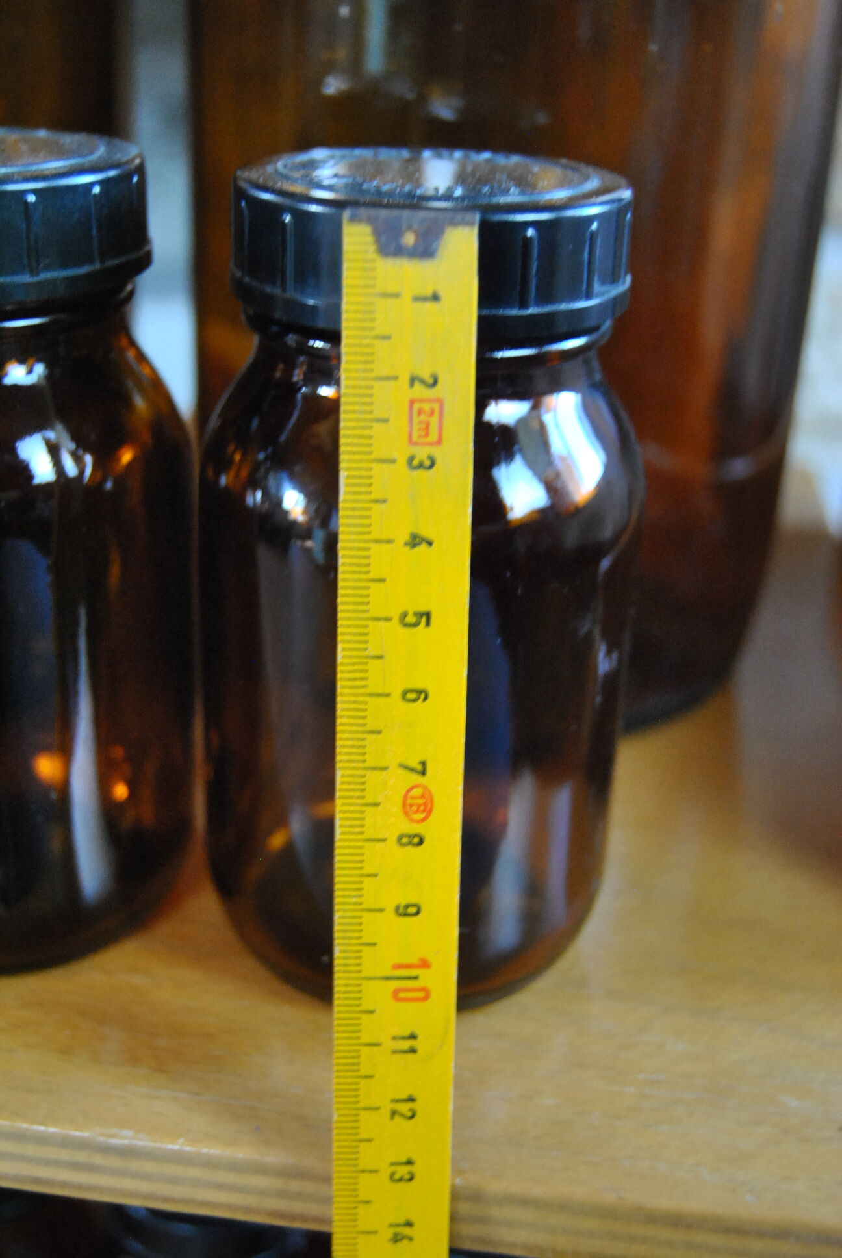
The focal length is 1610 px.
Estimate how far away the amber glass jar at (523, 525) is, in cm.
23.8
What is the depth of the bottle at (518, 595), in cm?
23.8
